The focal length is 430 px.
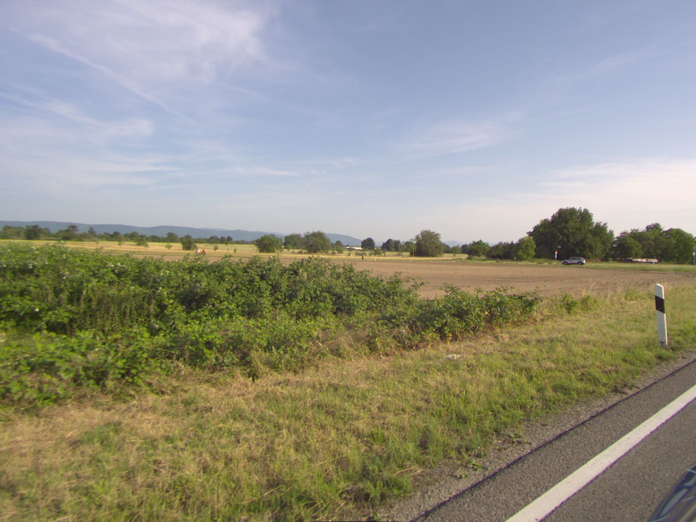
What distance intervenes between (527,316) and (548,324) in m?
1.77

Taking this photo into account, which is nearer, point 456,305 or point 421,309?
point 456,305

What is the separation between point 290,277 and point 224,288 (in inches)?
107

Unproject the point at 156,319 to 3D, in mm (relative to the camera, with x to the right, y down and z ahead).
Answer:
(-4858, 1428, 11041)

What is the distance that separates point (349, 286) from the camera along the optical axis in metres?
13.5

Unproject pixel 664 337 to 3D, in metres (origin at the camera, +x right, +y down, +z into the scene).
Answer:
(5.53, 1.28, 7.49)

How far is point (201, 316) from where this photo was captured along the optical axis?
1073cm

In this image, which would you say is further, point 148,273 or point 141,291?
point 148,273

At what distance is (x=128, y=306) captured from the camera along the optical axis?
10644 mm

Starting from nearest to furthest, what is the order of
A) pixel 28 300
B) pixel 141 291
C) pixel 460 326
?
pixel 460 326 → pixel 141 291 → pixel 28 300

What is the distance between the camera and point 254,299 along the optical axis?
11.6 metres

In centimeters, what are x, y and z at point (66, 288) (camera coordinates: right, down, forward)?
(-807, 76, 1251)

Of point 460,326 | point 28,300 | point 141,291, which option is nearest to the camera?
point 460,326

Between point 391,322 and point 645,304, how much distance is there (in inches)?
406

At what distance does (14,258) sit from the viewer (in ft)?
45.5

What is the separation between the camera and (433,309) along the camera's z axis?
941 cm

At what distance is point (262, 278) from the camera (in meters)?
13.4

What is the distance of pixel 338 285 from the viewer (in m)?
12.9

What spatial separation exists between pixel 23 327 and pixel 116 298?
2782mm

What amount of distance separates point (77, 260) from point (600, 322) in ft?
55.6

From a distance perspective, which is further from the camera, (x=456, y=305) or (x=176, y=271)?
(x=176, y=271)

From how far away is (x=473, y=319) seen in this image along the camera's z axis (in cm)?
1013

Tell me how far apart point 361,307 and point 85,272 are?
950 centimetres
